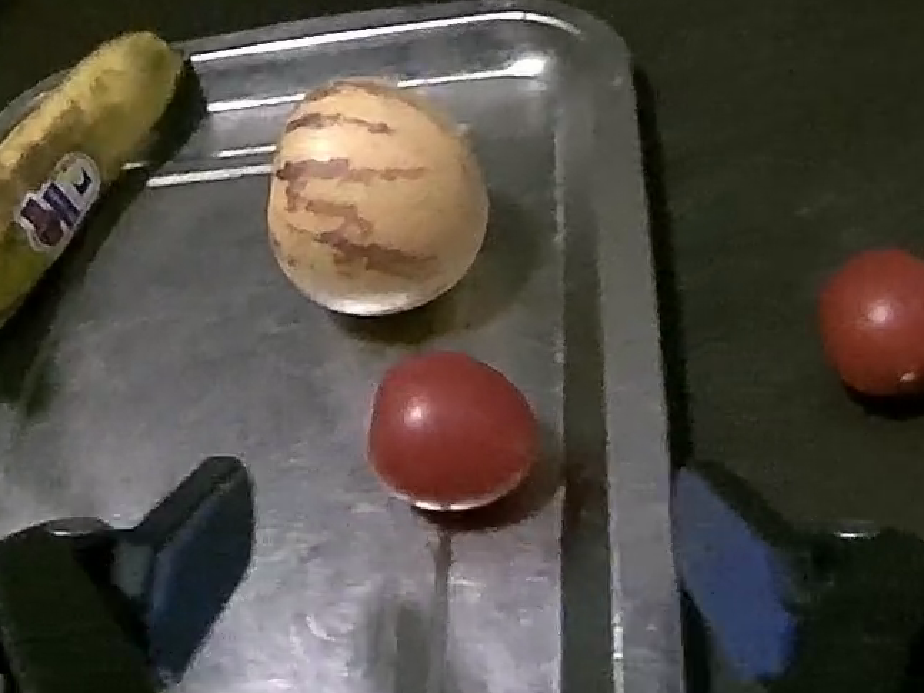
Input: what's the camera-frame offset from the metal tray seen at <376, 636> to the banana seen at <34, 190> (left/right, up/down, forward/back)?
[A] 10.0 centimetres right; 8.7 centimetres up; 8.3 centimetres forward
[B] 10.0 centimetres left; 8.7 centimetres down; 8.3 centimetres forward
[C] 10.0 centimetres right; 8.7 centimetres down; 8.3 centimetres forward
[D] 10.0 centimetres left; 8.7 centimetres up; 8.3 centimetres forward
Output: D
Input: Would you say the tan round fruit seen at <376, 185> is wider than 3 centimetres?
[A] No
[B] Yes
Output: B
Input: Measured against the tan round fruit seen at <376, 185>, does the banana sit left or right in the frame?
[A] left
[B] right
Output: A
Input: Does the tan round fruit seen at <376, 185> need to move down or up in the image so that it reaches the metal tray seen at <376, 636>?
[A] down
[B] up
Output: A
